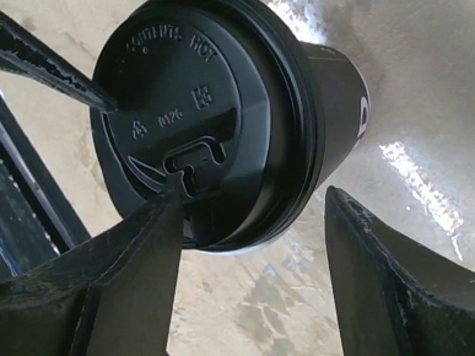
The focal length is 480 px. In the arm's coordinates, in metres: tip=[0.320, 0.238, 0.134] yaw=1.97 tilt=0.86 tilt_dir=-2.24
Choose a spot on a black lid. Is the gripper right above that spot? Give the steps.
Black lid: pixel (215, 125)
Where the gripper would land: (251, 198)
Offset right in the image ≈ -0.009 m
Offset up in the image ≈ 0.022 m
Image right, in the arm's axes = (cos(yaw), sin(yaw)) = (cos(1.97), sin(1.97)) = (-0.389, 0.921)
Image up, in the arm's axes = (-sin(yaw), cos(yaw)) = (-0.921, -0.389)
Move = offset right * image right + offset up * image up = -0.009 * (-0.389, 0.921) + 0.022 * (-0.921, -0.389) = (-0.017, -0.017) m
Goal = tip + move = (0.320, 0.238) + (-0.017, -0.017) = (0.303, 0.221) m
Length of the move = sqrt((-0.017)^2 + (-0.017)^2) = 0.024 m
Lined up (within 0.02 m)? 0.024 >= 0.02, so no
